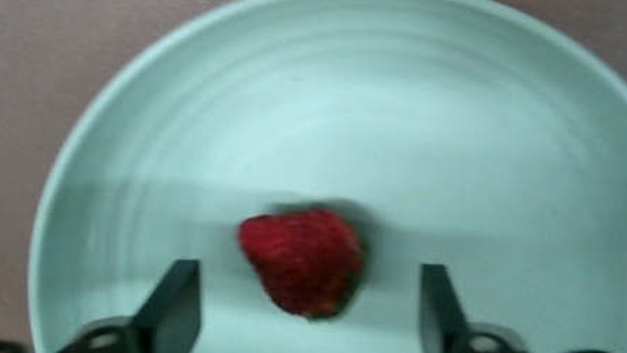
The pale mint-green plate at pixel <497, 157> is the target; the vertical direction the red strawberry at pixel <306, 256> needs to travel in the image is up.
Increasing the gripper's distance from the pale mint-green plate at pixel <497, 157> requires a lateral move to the left.
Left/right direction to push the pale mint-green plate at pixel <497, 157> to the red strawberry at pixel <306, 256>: left.
